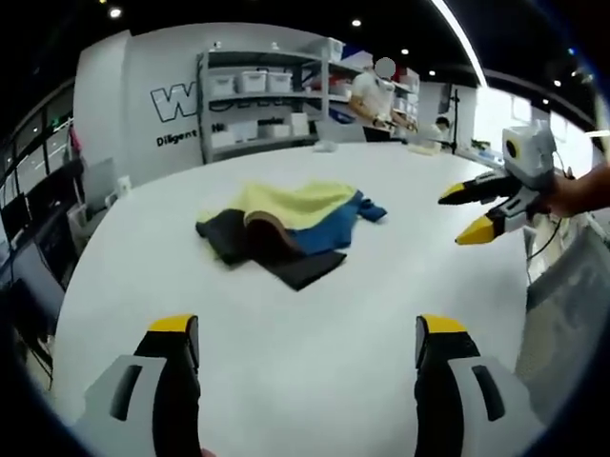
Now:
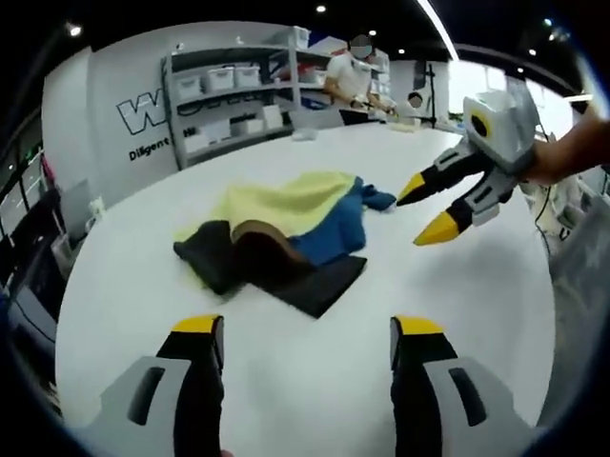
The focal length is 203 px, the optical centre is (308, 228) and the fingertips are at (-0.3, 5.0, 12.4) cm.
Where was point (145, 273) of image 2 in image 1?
[166, 244]
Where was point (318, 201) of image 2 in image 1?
[320, 206]
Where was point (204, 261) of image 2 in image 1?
[220, 239]
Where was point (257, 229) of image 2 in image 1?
[263, 218]
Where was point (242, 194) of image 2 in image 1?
[258, 191]
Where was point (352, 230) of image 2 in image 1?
[342, 232]
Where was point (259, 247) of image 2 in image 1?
[264, 233]
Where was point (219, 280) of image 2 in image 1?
[230, 253]
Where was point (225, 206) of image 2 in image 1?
[243, 198]
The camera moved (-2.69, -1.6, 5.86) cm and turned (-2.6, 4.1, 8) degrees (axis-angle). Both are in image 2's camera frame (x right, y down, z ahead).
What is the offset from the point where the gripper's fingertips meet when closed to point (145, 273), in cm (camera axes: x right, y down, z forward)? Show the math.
Same point in image 1: (166, 244)
Lens distortion: too large to triangulate
Depth by eye ≈ 22.6 cm
Right of the camera ≈ -24.6 cm
Down from the camera ≈ 6.9 cm
From the fingertips = (right, down, depth) - fingertips = (-24.6, 6.9, 22.6) - (-0.3, 5.0, 12.4) = (-24.3, 1.9, 10.2) cm
Between the fingers? no
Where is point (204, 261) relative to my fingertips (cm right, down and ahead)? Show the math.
Same point in image 1: (220, 239)
Lens distortion: too large to triangulate
Depth by eye ≈ 19.8 cm
Right of the camera ≈ -11.4 cm
Down from the camera ≈ 3.6 cm
From the fingertips = (right, down, depth) - fingertips = (-11.4, 3.6, 19.8) - (-0.3, 5.0, 12.4) = (-11.1, -1.4, 7.4) cm
Between the fingers? no
